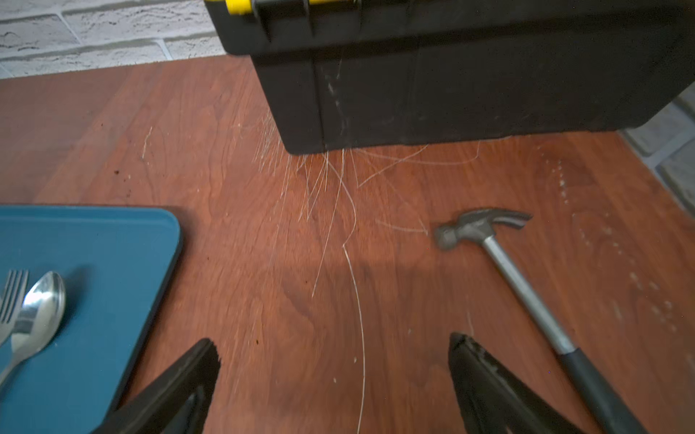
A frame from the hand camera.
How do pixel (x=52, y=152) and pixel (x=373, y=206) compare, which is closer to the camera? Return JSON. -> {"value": "pixel (x=373, y=206)"}
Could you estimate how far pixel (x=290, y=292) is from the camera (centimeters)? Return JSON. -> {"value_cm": 17.1}
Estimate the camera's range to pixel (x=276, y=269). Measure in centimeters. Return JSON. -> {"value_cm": 18.1}
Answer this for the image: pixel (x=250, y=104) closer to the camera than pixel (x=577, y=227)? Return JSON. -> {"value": false}
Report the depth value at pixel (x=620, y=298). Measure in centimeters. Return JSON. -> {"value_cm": 15.0}
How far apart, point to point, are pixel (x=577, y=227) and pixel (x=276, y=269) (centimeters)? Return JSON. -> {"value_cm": 22.1}
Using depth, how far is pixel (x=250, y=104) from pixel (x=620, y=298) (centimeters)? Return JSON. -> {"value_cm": 36.2}
